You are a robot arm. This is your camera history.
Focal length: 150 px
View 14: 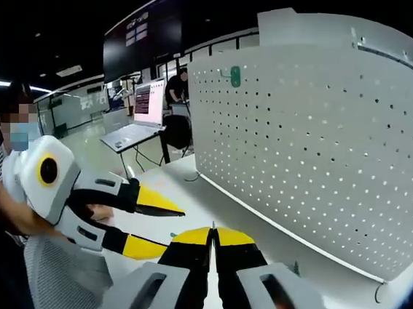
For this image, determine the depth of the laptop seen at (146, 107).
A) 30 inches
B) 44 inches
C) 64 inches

A)

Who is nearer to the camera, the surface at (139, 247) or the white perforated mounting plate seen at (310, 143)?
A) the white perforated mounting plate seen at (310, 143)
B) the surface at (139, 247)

B)

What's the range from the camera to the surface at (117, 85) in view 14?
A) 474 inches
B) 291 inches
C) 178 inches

C)

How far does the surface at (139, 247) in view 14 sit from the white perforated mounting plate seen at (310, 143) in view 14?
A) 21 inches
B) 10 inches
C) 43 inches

B)

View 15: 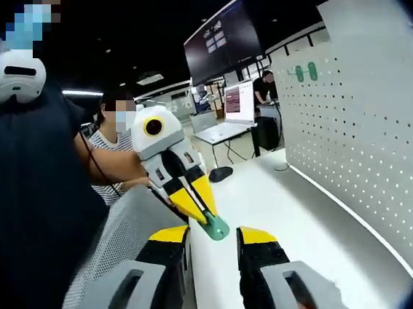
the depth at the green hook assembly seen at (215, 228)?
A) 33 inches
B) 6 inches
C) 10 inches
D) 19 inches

B)

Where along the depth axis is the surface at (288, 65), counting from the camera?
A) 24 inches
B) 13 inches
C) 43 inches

B)

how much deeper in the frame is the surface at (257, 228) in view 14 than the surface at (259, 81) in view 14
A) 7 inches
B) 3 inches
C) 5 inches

B)

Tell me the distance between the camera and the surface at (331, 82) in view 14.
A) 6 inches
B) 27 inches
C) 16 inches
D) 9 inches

A)

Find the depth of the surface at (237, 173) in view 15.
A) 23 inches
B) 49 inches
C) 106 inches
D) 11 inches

A)

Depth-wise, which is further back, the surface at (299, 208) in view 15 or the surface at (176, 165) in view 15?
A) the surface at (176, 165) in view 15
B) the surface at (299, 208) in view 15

B)

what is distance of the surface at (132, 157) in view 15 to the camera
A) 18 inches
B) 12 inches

B)

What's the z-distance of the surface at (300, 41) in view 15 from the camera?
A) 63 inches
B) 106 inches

B)

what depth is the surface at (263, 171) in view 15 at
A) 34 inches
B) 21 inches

B)

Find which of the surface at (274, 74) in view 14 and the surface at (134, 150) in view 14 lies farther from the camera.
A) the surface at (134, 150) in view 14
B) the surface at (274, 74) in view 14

A)

